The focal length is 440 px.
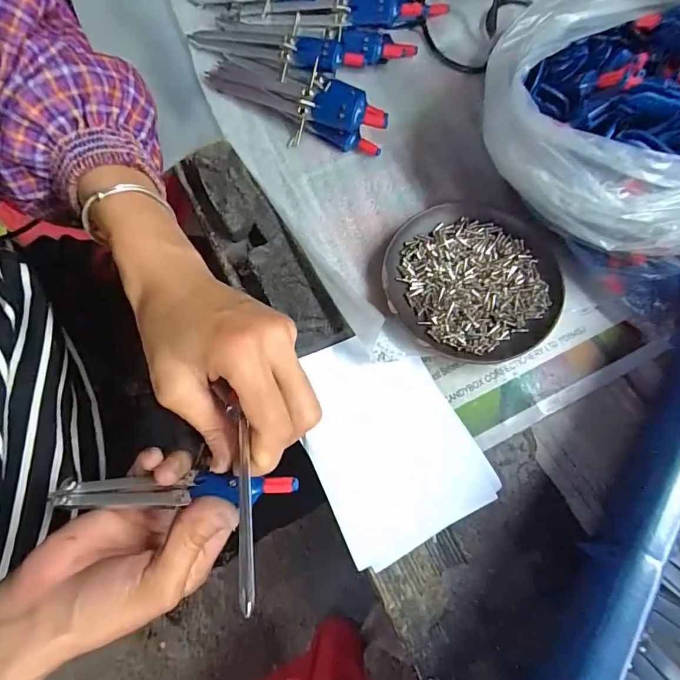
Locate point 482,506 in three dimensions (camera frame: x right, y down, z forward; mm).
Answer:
(86, 101, 268)

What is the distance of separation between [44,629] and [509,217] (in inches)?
14.19

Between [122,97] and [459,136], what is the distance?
244mm

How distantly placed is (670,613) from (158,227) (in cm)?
33.2

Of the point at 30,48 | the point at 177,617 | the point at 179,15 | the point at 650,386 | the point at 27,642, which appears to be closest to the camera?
the point at 27,642

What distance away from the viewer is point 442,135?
0.36 m

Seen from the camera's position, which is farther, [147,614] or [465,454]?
[465,454]

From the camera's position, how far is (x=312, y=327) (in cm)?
29.1

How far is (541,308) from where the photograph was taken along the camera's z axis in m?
0.29

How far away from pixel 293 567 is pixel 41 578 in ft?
2.27

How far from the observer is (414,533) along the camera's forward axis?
265 millimetres

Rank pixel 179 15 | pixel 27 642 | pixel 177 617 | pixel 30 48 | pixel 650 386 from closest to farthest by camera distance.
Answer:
pixel 27 642
pixel 30 48
pixel 650 386
pixel 179 15
pixel 177 617

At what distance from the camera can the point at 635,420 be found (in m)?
0.29

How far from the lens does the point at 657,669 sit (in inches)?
7.78

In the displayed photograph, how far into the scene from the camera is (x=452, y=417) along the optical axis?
29.0 centimetres

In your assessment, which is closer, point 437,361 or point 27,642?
point 27,642

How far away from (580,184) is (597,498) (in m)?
0.19

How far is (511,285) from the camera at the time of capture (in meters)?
0.30

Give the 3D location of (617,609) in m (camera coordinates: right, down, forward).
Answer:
(0.119, 0.115, 0.190)

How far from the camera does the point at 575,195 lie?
0.26 metres

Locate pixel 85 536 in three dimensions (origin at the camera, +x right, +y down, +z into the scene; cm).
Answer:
(-13.6, 10.4, 23.5)

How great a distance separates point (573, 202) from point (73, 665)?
1.01m

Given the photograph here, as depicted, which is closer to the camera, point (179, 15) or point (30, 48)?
point (30, 48)
